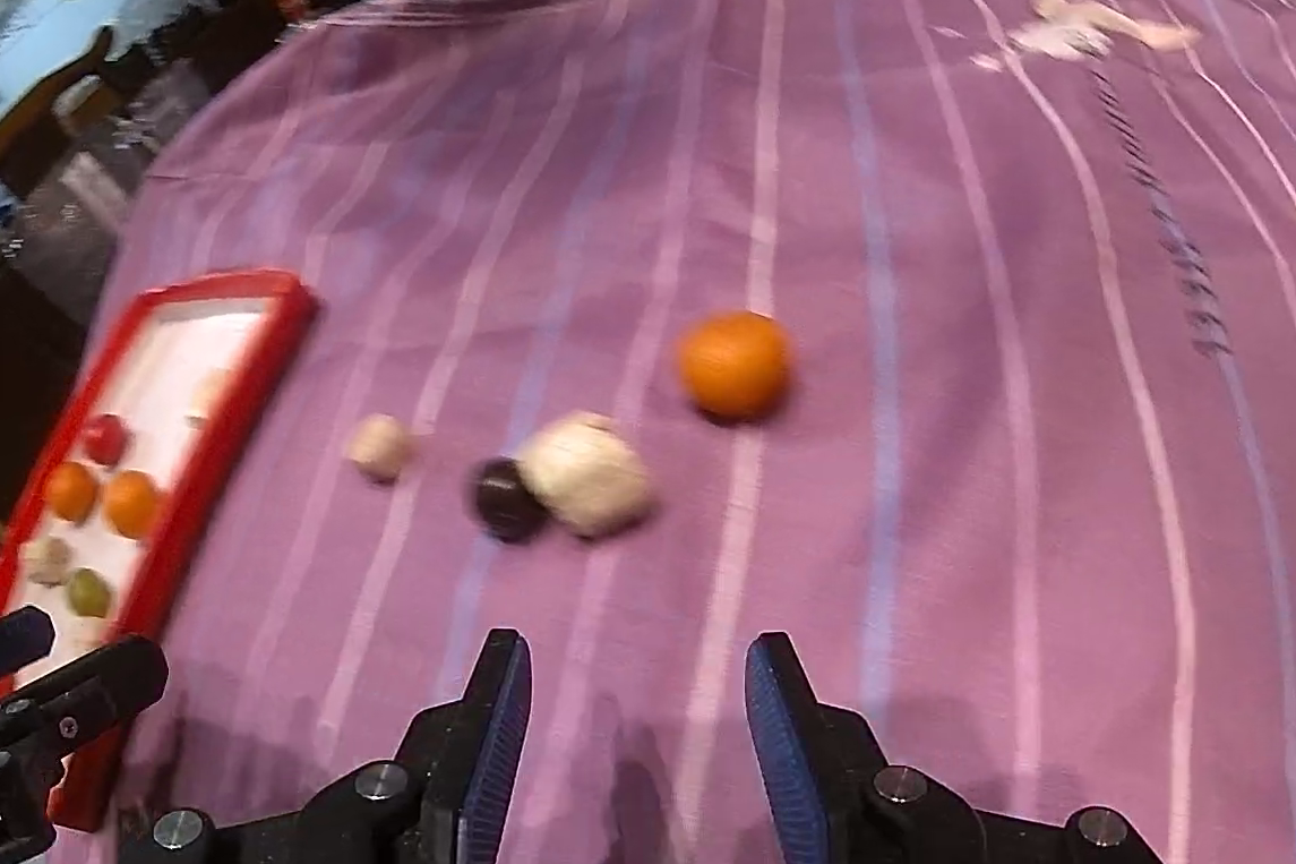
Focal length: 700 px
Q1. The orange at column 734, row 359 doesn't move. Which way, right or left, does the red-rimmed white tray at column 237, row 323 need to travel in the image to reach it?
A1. right

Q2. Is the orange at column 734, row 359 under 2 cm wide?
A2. no

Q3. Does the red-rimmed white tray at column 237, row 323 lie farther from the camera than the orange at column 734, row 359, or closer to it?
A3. farther

